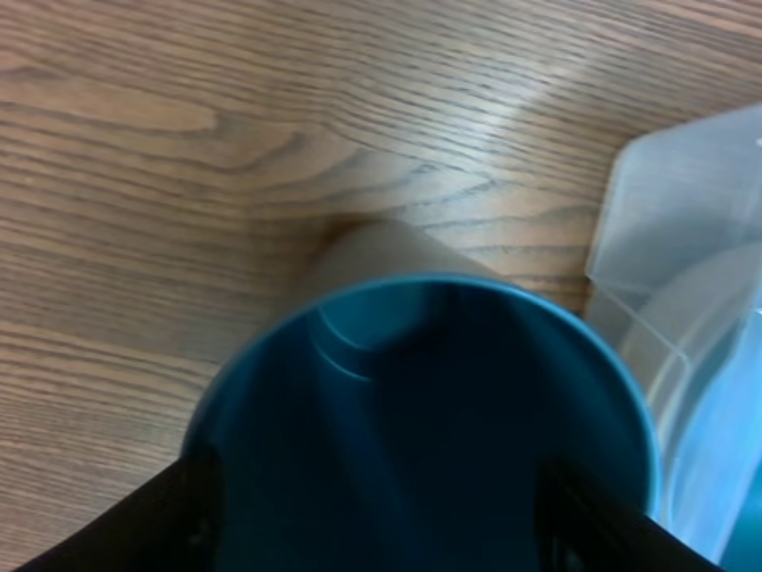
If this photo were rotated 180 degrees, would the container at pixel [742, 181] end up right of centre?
no
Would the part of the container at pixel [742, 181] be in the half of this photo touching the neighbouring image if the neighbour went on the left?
no
